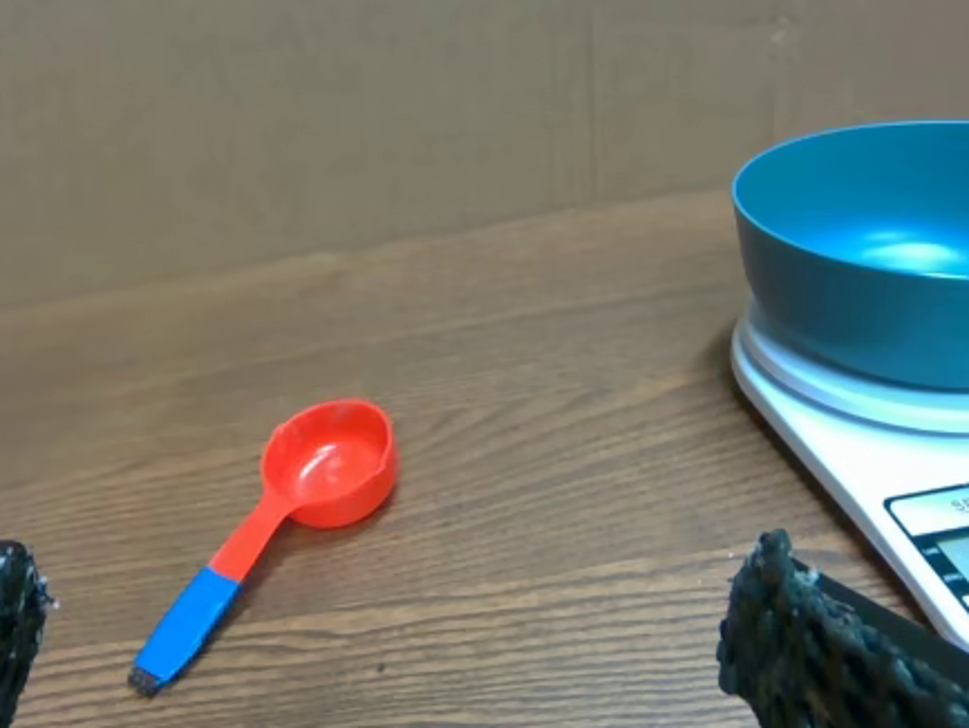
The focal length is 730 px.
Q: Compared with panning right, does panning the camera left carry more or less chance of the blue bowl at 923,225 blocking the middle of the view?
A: Less.
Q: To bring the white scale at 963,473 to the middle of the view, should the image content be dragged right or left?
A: Left.
